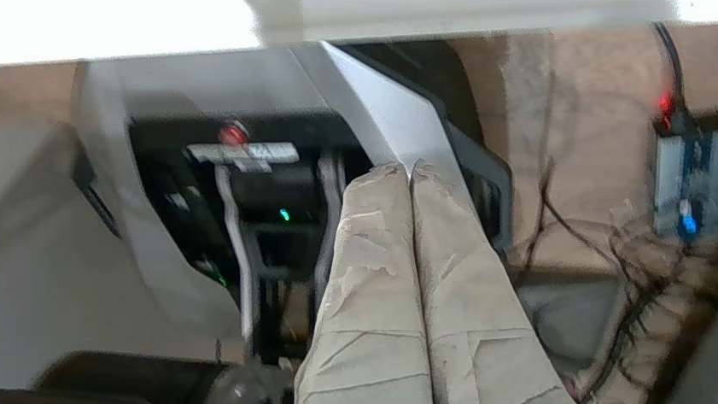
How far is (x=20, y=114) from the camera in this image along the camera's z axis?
1.019 meters

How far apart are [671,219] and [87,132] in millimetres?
833

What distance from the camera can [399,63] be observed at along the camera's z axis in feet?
1.793

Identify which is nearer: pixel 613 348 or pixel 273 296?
pixel 273 296

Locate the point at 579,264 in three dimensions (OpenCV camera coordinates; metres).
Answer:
(0.408, 0.117, 1.010)

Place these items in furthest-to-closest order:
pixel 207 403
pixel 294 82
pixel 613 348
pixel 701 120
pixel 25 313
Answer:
pixel 613 348, pixel 25 313, pixel 701 120, pixel 294 82, pixel 207 403

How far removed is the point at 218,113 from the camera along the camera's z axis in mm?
592

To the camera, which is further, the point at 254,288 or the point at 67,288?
the point at 67,288

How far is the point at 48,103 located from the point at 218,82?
1.967 feet

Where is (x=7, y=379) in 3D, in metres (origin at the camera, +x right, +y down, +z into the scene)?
(-0.575, 0.290, 0.880)

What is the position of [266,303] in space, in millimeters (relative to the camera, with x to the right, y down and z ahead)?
(-139, 154, 823)

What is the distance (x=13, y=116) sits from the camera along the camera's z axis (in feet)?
3.368

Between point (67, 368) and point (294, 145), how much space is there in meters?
0.306

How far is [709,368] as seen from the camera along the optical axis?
90.3cm

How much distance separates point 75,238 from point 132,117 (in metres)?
0.525

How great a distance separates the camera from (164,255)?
807 mm

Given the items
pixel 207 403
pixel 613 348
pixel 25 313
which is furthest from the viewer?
pixel 613 348

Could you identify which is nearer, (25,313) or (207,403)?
(207,403)

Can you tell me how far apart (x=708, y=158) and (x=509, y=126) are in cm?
26.9

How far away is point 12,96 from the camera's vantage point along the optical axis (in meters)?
0.990

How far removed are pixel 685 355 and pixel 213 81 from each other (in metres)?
1.092

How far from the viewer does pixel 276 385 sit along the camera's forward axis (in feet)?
1.516

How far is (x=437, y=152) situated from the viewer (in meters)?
0.587
